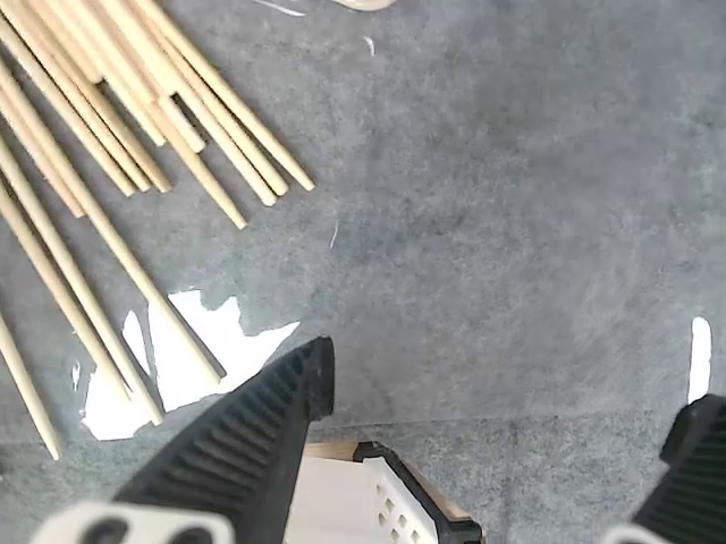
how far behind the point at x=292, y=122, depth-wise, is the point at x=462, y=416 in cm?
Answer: 3.4cm
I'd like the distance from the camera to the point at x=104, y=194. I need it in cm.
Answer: 22.1cm
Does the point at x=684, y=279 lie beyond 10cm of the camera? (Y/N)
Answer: Y
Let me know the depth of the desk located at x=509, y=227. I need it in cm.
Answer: 22.8cm
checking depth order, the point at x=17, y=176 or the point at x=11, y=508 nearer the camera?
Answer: the point at x=17, y=176
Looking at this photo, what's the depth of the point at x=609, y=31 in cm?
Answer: 21.0cm
